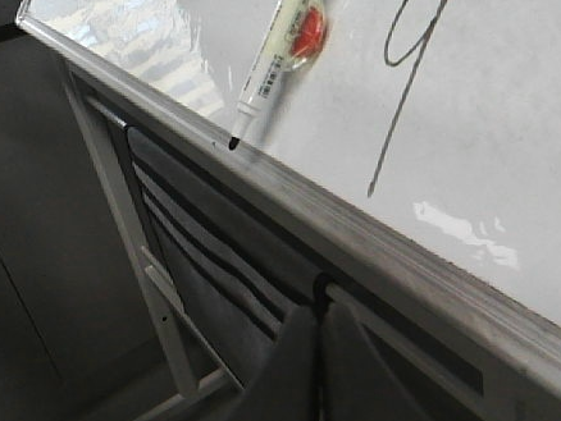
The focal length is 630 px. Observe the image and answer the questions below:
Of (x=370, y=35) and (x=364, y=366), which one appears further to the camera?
(x=370, y=35)

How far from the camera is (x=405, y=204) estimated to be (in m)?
0.268

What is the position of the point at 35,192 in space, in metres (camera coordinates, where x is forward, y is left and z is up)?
(1.115, 0.421, 0.032)

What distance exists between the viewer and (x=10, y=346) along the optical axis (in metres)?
1.223

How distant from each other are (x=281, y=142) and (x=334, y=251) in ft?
0.254

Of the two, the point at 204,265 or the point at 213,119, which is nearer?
the point at 213,119

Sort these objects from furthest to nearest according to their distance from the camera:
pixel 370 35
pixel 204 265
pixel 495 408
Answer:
1. pixel 204 265
2. pixel 370 35
3. pixel 495 408

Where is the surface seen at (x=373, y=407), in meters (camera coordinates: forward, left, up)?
(0.078, -0.012, -0.024)

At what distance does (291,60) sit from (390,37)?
0.205 feet

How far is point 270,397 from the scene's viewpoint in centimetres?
8.2

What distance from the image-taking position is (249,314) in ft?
1.856

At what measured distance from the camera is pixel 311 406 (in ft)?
0.275

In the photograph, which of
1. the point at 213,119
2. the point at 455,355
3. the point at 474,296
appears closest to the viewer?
the point at 474,296

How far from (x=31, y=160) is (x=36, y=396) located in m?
0.497

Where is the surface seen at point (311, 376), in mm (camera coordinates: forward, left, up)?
(87, -4, -23)

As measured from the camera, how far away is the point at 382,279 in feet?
0.875

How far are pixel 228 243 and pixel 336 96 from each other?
240 mm

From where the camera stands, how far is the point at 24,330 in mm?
1223

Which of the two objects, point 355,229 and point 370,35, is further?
point 370,35

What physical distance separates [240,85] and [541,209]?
219 mm

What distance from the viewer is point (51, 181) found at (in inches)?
43.93

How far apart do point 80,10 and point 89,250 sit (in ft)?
2.087

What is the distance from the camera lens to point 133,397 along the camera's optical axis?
1.382m
